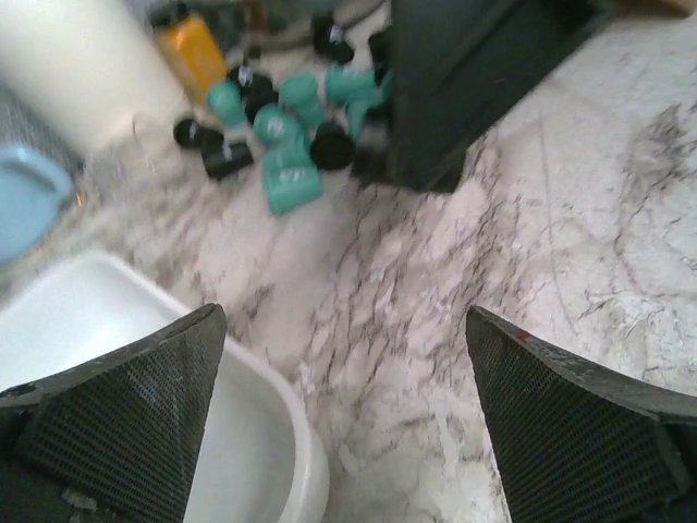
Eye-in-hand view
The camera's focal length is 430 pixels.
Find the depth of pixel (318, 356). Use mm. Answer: It's about 262mm away.
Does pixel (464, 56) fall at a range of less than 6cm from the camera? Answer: No
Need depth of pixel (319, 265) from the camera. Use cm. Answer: 30.3cm or so.
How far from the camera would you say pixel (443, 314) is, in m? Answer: 0.254m from the camera.
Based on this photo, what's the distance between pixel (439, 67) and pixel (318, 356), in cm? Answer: That's roughly 17.9cm.
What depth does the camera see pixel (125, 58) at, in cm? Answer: The camera is 39.1cm from pixel (125, 58).
